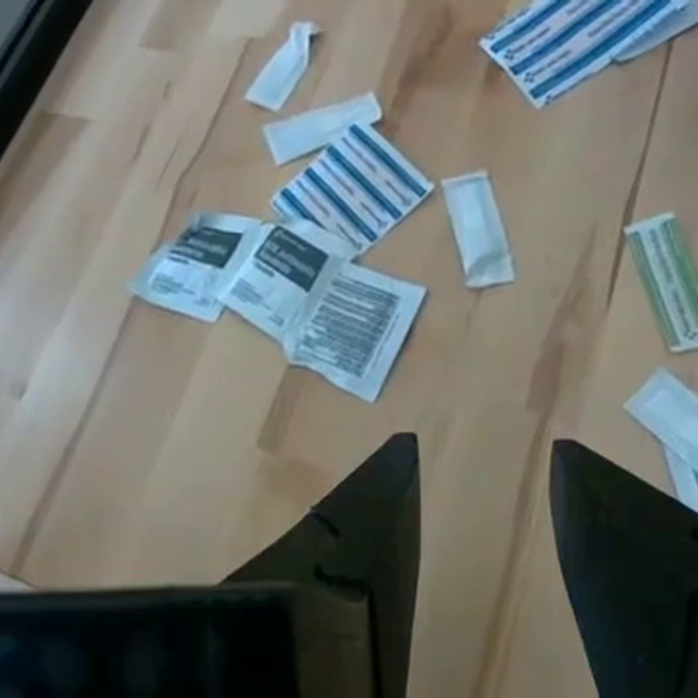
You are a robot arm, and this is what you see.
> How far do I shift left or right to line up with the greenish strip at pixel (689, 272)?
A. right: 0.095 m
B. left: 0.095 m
A. right: 0.095 m
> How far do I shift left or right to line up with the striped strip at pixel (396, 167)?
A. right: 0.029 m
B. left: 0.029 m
B. left: 0.029 m
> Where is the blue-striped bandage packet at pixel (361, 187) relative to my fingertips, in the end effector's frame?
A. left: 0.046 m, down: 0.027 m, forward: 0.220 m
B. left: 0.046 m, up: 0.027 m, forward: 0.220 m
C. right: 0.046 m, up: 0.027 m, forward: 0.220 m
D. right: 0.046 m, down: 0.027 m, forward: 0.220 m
B. left: 0.046 m, up: 0.027 m, forward: 0.220 m
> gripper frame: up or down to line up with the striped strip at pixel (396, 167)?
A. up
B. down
A. up
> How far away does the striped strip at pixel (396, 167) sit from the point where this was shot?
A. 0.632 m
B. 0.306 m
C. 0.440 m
B. 0.306 m
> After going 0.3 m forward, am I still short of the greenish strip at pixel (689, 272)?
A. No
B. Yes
A. No
